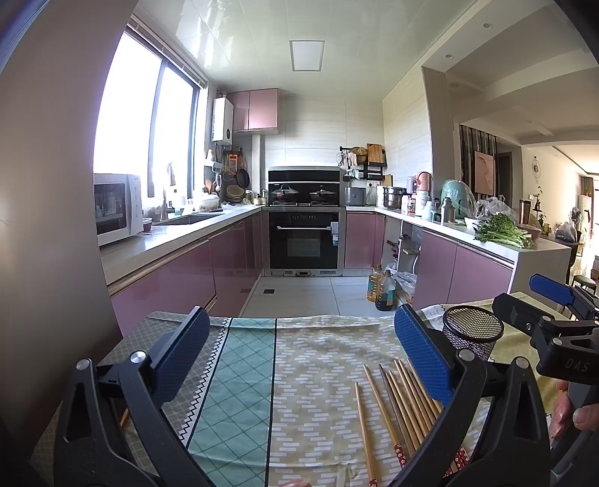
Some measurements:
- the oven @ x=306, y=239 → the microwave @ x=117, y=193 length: 6.7ft
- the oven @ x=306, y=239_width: 2.8ft
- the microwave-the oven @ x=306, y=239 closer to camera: The microwave
